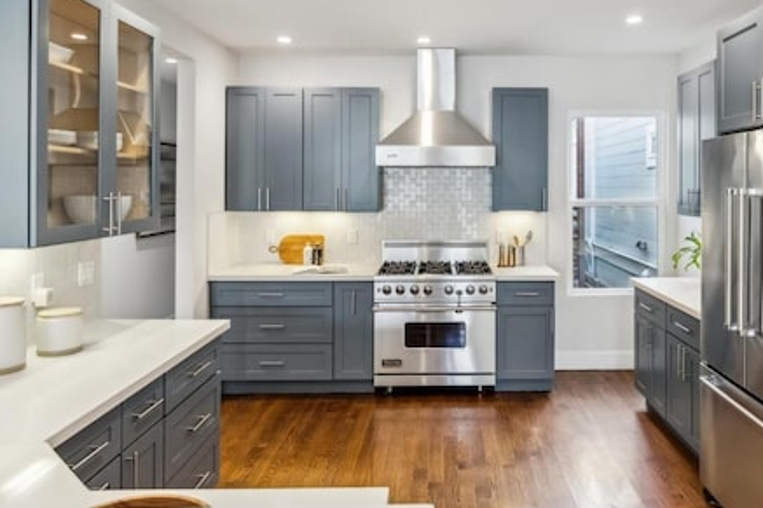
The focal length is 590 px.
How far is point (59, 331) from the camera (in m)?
2.357
